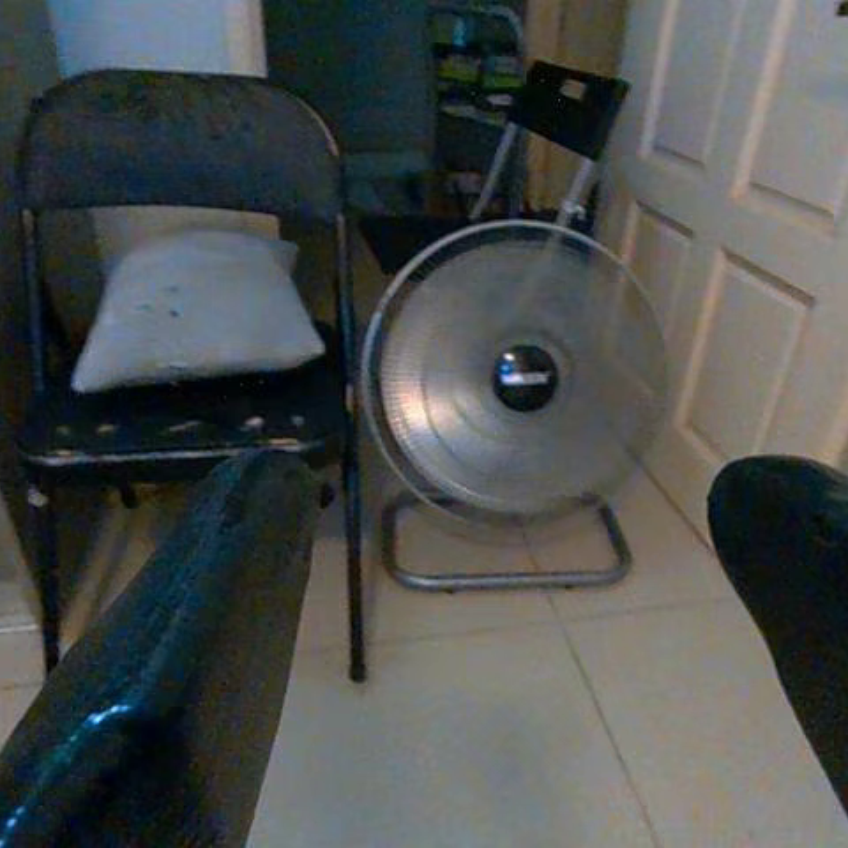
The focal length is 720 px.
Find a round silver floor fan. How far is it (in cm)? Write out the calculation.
Position in the image: (514, 370)
Edges: (510, 221), (518, 587)
Size in the image = sqrt((518 - 510)^2 + (587 - 221)^2) = 366 px
Physical size ≈ 53.5 cm
Depth = focal length * physical size / size in the image = 720 * 53.5 / 366 = 105.2 cm
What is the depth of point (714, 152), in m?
1.07
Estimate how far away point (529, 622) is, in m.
1.03
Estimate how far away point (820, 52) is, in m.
0.87
